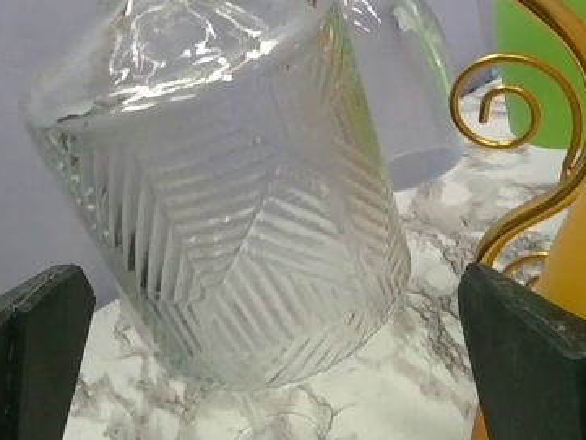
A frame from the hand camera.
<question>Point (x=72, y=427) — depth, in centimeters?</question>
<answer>50.6cm</answer>
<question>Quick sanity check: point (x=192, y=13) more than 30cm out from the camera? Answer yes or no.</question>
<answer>no</answer>
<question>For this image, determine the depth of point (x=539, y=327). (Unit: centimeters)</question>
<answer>10.1cm</answer>
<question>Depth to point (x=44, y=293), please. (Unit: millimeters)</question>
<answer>125mm</answer>
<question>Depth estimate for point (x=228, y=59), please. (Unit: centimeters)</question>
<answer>10.8cm</answer>
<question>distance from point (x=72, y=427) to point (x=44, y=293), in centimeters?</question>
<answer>42.9cm</answer>
